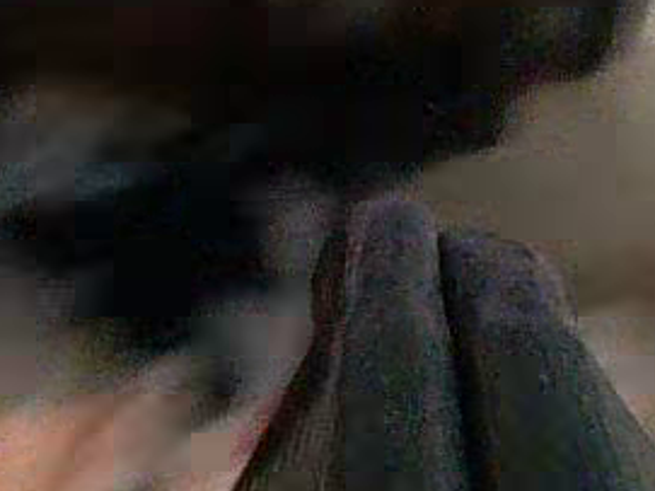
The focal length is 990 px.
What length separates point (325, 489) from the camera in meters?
0.06

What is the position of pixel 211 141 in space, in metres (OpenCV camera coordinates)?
(-0.099, -0.090, 0.848)

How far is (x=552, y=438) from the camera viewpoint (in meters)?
0.07

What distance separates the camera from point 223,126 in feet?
2.81

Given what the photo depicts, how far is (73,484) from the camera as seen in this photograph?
609 millimetres

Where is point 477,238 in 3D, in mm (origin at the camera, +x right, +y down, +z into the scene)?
(14, -1, 90)

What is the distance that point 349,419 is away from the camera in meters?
0.07

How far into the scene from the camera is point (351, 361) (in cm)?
7.1

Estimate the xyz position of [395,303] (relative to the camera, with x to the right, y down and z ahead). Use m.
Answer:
(0.005, 0.004, 0.077)

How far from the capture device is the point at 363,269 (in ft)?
0.27

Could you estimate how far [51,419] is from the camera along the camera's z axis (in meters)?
0.63

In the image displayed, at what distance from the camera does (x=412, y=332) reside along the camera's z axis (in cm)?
7.5
